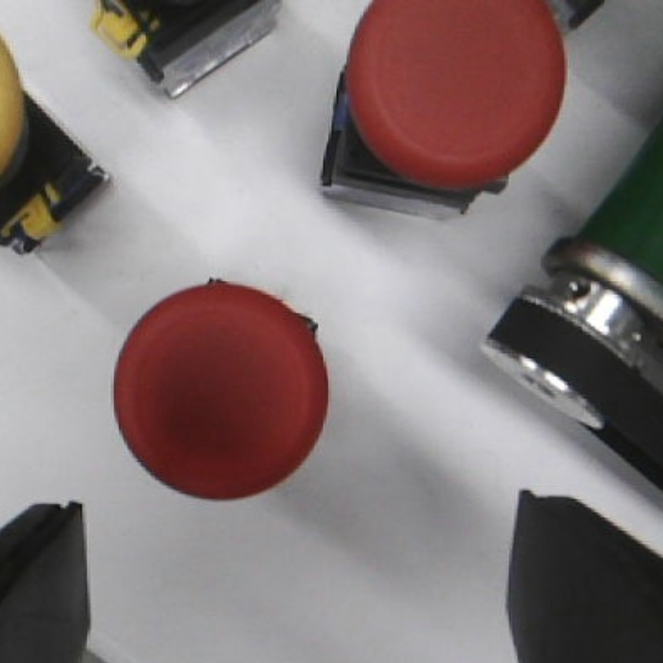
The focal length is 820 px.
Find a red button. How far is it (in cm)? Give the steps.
Position in the image: (454, 79)
Endpoints: (350, 94), (561, 94)
Apparent size = 561 - 350 = 211 px
Physical size ~ 3.7 cm
Distance from the camera = focal length * physical size / apparent size = 820 * 3.7 / 211 = 14.4 cm
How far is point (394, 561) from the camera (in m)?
0.223
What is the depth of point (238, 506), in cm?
22.1
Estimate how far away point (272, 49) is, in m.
0.214
